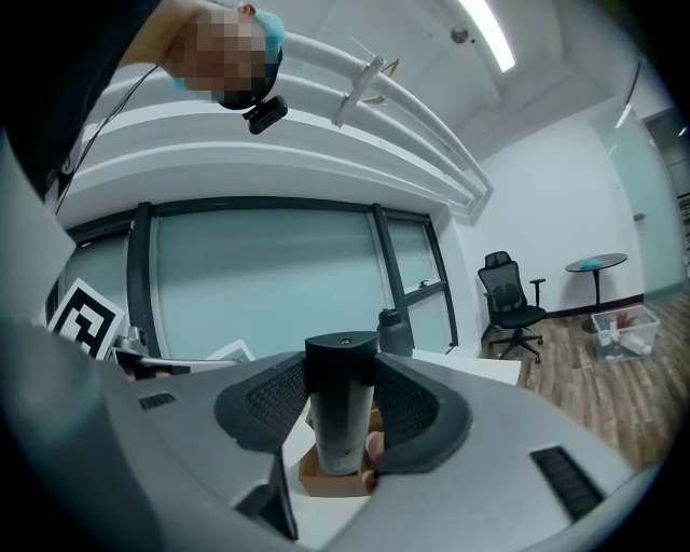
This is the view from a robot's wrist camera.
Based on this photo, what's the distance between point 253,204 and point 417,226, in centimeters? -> 170.7 cm
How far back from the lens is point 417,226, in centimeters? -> 179.9 cm
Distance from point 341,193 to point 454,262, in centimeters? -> 146.9 cm
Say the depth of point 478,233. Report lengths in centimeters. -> 207.5 cm
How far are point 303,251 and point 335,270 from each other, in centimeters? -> 26.3 cm
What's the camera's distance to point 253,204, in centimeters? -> 91.7 cm
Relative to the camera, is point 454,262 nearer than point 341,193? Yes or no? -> no
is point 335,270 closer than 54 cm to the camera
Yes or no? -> no
